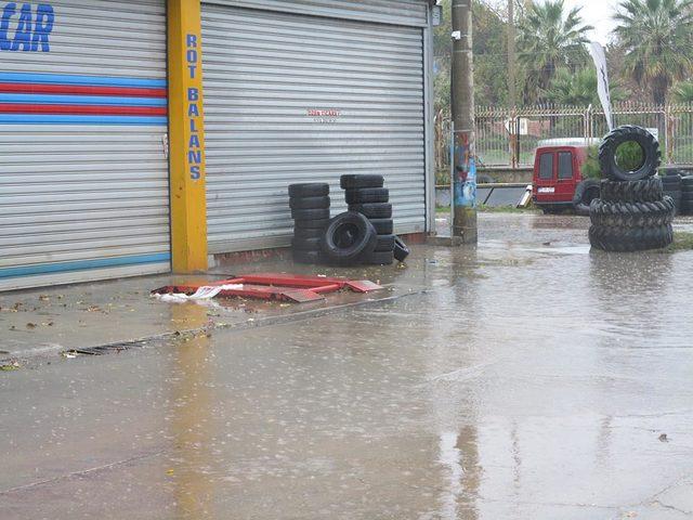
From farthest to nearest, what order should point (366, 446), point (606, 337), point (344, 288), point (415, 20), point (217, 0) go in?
point (415, 20)
point (217, 0)
point (344, 288)
point (606, 337)
point (366, 446)

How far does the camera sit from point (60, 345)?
10.6 m

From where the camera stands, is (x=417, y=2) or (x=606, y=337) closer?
(x=606, y=337)

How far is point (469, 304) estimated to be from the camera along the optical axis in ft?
43.2

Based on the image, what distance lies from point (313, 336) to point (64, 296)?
4.27 m

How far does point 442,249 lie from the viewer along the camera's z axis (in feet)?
65.8

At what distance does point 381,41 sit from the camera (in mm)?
20500

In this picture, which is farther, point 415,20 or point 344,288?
point 415,20

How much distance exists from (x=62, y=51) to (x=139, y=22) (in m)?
1.42

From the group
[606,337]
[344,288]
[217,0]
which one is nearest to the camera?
[606,337]

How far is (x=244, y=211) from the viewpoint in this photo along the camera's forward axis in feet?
58.9

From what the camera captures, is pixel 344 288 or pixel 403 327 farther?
pixel 344 288

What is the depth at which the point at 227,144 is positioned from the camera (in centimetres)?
1761

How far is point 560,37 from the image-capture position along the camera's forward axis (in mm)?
58219

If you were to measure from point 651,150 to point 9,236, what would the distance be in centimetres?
1048

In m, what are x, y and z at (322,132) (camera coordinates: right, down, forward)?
(-0.39, -2.04, 19.34)

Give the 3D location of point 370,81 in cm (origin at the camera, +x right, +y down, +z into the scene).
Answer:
(41, -299, 2030)

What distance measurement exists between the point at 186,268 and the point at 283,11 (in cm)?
440

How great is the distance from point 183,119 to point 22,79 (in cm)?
250

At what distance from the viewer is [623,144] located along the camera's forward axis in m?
21.8

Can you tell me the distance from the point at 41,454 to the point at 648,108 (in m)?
33.2

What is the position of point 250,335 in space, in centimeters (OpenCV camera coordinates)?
(-90, 71, 1138)

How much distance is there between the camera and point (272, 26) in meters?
18.3
